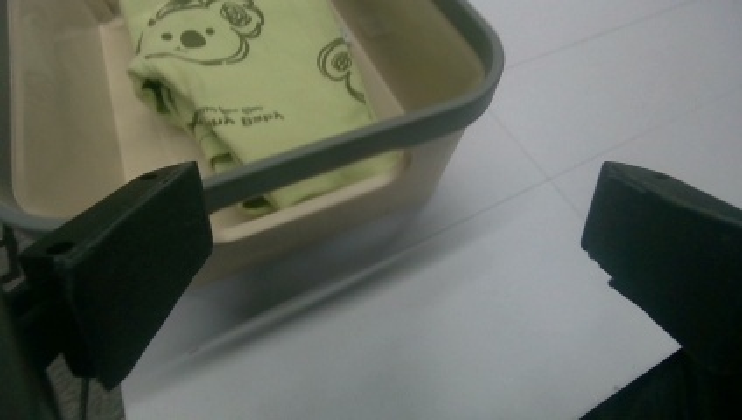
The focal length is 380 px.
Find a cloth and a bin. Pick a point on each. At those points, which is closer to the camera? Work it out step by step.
Cloth: pixel (244, 72), depth ≈ 21.7 cm
Bin: pixel (86, 139), depth ≈ 19.0 cm
Compare the depths: 19.0 < 21.7
Closer to the camera: bin
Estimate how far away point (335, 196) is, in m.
0.16
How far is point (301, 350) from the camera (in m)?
0.18
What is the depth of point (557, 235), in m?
0.22
